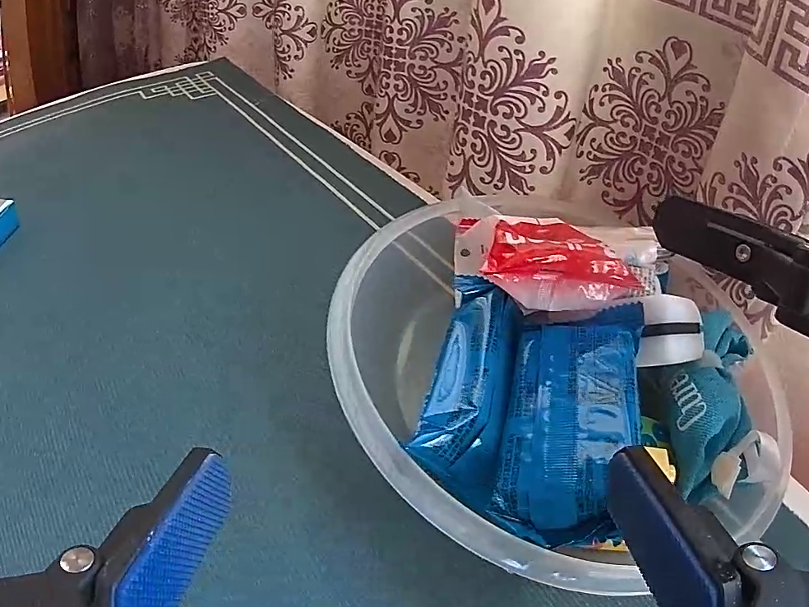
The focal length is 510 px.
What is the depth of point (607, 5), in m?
0.246
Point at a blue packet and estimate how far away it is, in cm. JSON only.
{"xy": [460, 423], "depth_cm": 16.3}
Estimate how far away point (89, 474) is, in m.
0.162
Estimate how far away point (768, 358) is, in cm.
22.6
